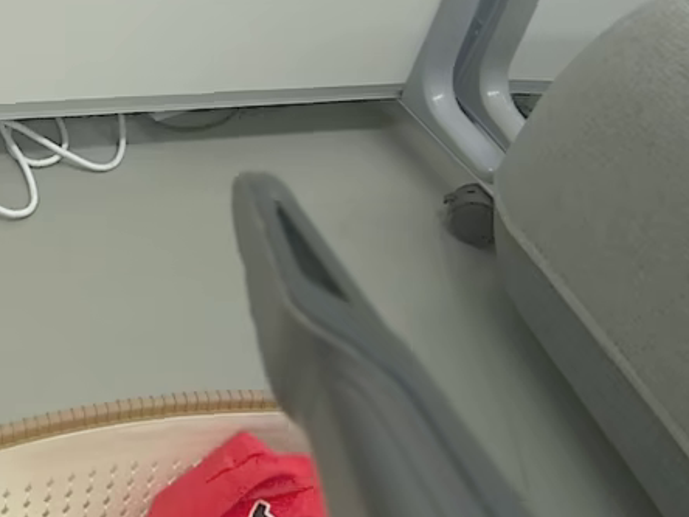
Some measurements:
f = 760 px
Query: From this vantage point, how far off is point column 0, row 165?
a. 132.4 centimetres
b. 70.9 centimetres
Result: b. 70.9 centimetres
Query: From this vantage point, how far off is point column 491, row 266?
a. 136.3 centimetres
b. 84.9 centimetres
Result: b. 84.9 centimetres
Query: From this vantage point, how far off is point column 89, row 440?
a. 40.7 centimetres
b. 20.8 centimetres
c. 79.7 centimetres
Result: a. 40.7 centimetres
